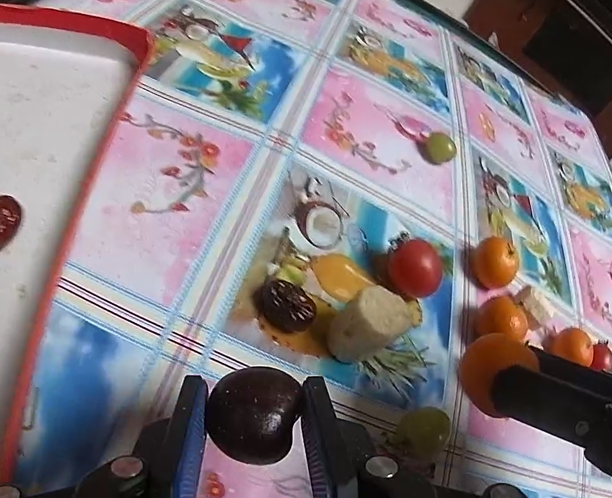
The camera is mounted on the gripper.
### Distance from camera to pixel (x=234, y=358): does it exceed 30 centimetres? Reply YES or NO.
NO

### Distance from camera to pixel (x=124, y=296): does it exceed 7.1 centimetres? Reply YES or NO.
YES

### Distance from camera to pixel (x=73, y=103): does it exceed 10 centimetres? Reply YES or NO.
YES

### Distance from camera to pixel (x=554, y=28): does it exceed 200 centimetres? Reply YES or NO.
NO

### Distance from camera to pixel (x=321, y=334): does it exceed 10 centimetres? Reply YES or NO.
YES

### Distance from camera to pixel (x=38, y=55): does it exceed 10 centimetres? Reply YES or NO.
YES

